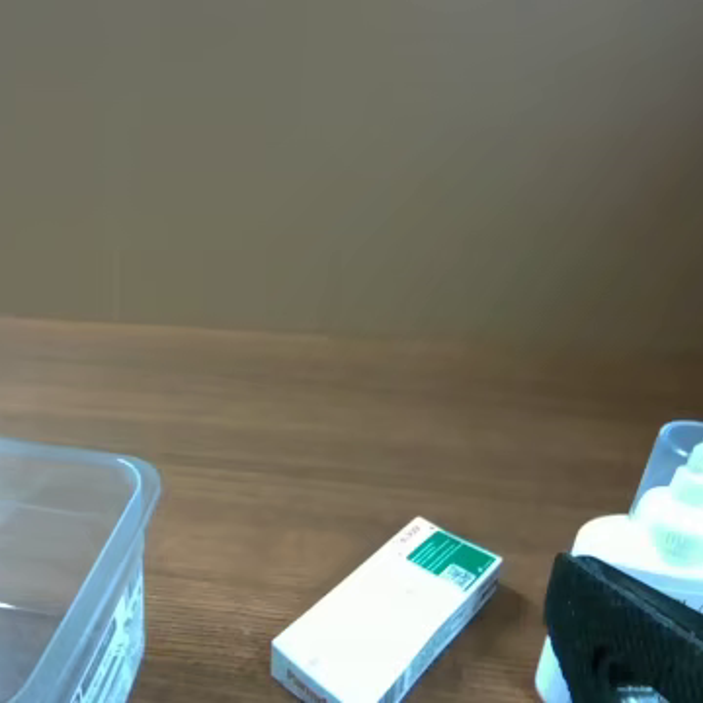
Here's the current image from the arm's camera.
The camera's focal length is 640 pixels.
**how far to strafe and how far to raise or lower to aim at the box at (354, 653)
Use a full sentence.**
For the TCP to aim directly at the box at (354, 653), the required in-plane correction is 0.040 meters right and 0.161 meters down.

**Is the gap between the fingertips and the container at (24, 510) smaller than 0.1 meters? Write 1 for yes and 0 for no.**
0

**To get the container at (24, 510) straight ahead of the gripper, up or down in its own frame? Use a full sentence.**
In the gripper's own frame, pointing straight at the container at (24, 510) requires the gripper to move down.

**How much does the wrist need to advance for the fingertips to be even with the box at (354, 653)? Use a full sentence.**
To be level with the box at (354, 653), the gripper must still advance 0.122 meters.

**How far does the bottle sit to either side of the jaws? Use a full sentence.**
The off-center distance of the bottle from the gripper centerline is 0.144 meters right.

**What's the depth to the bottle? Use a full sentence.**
The distance between the camera and the bottle comes out to 0.223 meters.

